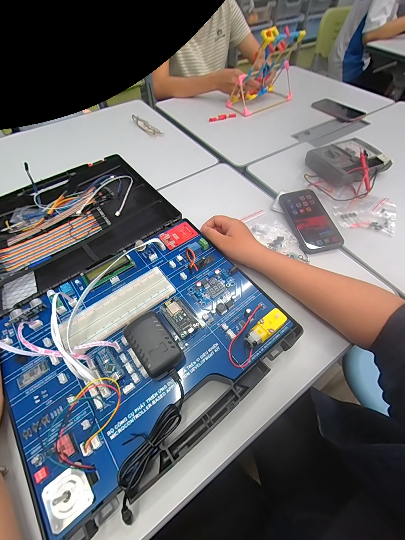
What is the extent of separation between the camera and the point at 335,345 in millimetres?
353

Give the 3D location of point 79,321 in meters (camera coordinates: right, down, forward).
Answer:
(-0.173, 0.073, 0.330)

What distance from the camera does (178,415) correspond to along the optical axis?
0.890ft

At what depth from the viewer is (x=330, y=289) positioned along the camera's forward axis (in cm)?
33.7

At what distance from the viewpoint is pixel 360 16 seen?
116.3 cm

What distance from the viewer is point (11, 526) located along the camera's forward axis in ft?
0.781

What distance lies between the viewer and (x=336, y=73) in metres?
1.426

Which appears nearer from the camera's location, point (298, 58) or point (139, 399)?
point (139, 399)

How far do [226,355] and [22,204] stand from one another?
532mm

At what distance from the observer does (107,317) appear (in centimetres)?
33.4

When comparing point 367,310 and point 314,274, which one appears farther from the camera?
point 314,274

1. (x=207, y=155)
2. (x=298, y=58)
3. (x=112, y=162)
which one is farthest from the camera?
(x=298, y=58)

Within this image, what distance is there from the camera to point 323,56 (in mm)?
1471

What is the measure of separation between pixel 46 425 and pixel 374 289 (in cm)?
45.2

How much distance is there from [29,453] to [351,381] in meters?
0.640

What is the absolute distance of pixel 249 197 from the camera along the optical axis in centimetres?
53.9

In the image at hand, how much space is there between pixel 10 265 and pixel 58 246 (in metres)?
0.080

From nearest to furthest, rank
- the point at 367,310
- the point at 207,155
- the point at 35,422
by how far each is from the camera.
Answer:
the point at 35,422, the point at 367,310, the point at 207,155

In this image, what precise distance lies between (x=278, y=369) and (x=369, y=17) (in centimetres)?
170.0

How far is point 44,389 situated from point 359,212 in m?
0.629

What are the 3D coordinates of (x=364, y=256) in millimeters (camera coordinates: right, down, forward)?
(309, -26, 447)

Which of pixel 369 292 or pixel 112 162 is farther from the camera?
pixel 112 162

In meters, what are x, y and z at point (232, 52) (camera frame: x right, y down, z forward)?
(0.205, -1.474, 1.590)
